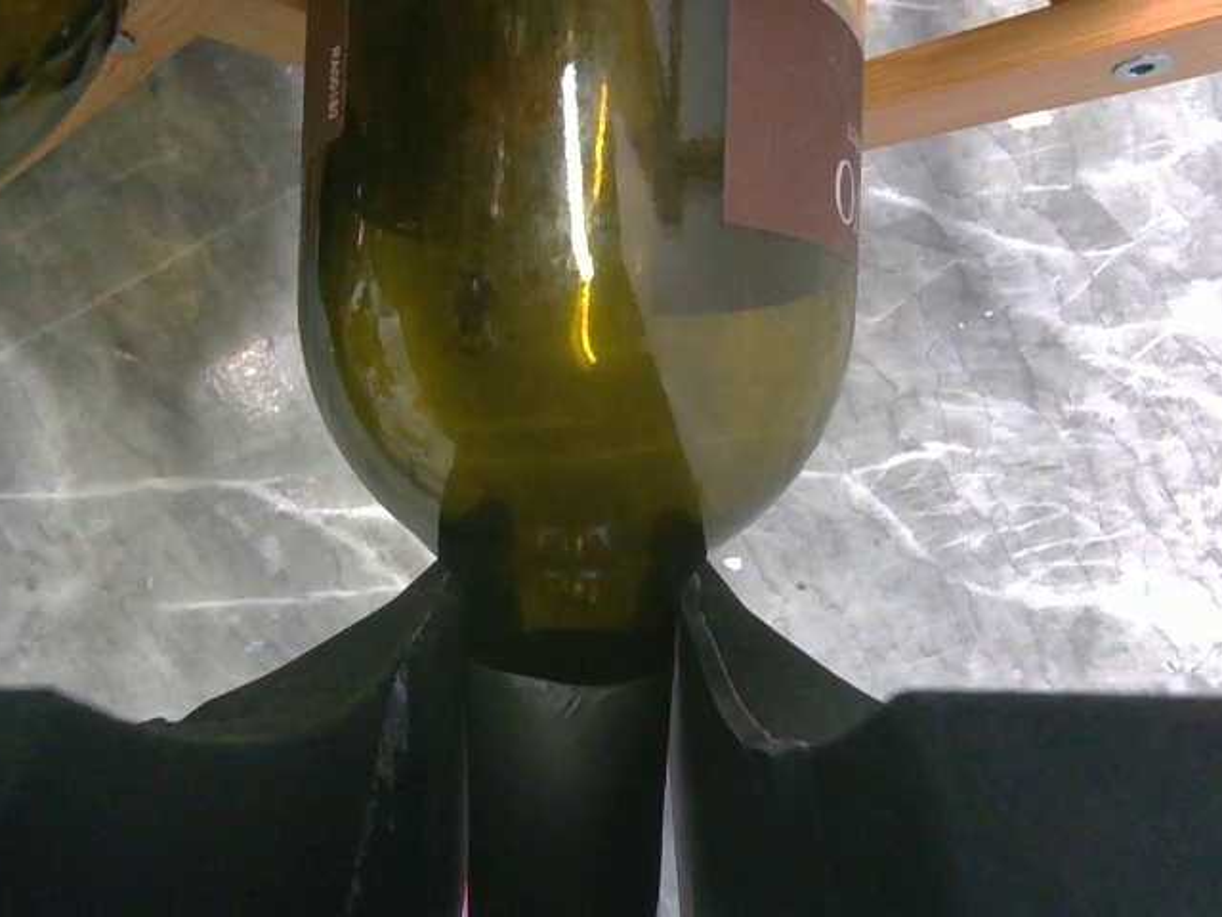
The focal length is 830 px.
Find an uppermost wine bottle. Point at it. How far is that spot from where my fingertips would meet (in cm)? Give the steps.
Where the fingertips would meet: pixel (578, 559), depth ≈ 14.9 cm
Uppermost wine bottle: pixel (581, 199), depth ≈ 8.7 cm
Ahead = object depth − fingertip depth = 8.7 − 14.9 = -6.2 cm
Right of the fingertips ≈ 0.3 cm
Down from the fingertips ≈ -4.5 cm
Straight-line distance = √(ahead² + right² + down²) = √((-6.2)² + 0.3² + (-4.5)²) = 7.7 cm
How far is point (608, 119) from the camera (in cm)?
8.6
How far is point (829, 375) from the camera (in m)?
0.108
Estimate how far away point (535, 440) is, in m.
0.096
